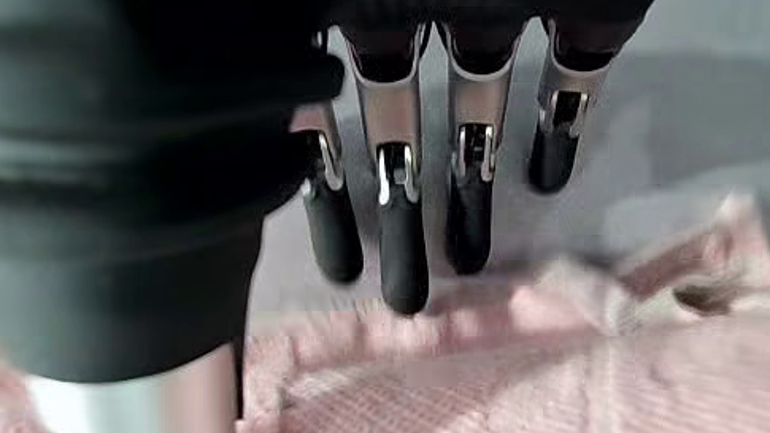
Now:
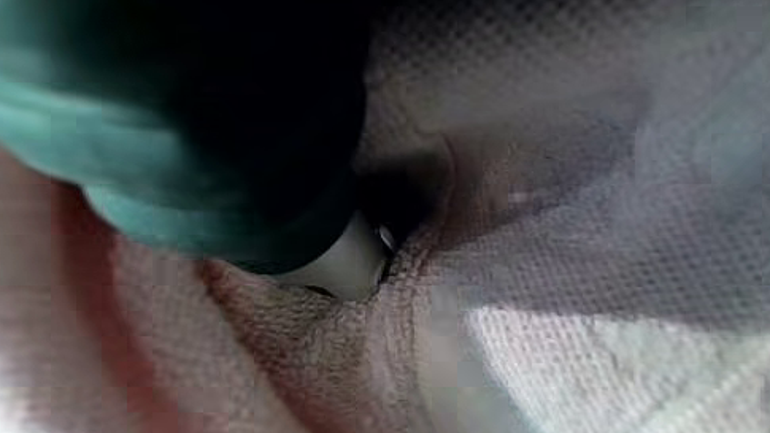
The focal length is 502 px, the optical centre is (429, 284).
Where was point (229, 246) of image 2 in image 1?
moved
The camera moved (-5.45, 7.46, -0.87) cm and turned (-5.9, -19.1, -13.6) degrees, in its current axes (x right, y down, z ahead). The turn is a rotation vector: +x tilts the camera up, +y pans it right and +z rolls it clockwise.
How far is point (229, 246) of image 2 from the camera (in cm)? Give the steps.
Match in image 1: it moved, so can't triangulate
Depth ~ 8.1 cm
